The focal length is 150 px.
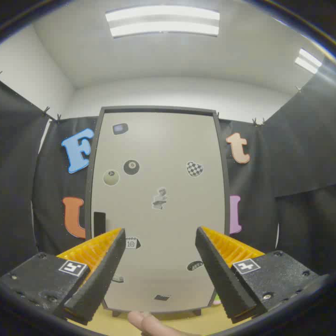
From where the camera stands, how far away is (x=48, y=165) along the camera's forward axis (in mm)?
921

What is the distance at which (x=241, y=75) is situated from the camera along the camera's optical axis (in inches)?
58.27

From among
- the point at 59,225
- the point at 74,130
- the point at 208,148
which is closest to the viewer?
the point at 208,148

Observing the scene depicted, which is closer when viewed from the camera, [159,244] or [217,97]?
[159,244]

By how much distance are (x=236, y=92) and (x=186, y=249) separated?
1.983m

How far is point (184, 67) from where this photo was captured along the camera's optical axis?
1.483 metres

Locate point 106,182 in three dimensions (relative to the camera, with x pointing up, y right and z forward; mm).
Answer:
(-45, -168, 388)

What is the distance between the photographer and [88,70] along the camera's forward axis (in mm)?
1334

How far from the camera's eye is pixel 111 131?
43.2 cm

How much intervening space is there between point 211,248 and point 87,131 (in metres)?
1.223

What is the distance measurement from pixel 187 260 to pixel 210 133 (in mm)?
443

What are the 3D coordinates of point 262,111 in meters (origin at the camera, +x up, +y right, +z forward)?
(0.795, 1.184, 1.448)

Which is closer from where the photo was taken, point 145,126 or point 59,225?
point 145,126

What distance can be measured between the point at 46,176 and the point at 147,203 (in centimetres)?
102.4

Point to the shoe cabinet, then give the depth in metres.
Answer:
[159, 210], 0.378 metres

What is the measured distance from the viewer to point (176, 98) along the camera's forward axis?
1.460m

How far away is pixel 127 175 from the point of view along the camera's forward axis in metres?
0.398

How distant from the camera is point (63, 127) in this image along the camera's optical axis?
104.5cm
